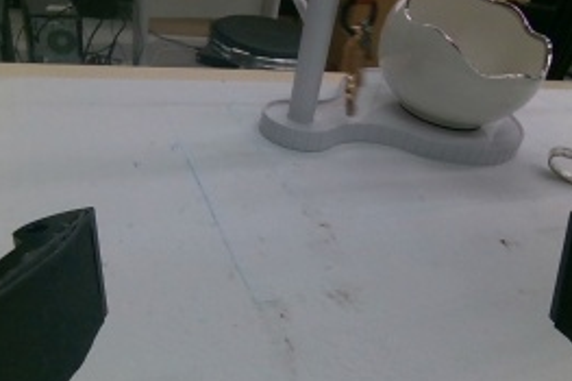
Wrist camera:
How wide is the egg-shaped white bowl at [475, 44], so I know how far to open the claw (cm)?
12.4

